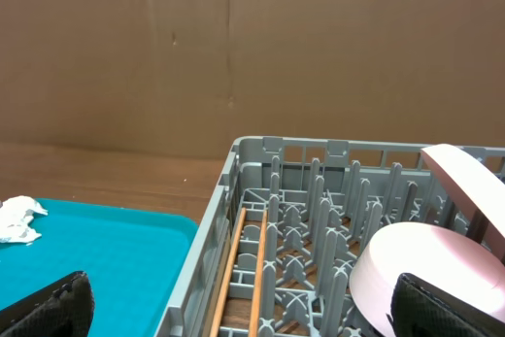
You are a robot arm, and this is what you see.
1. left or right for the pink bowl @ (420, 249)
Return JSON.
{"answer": "right"}
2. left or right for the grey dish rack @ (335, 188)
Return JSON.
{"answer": "right"}
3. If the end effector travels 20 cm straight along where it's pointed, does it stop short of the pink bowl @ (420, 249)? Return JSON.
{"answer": false}
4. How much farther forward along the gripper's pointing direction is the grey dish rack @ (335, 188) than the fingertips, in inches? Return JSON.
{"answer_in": 14.2}
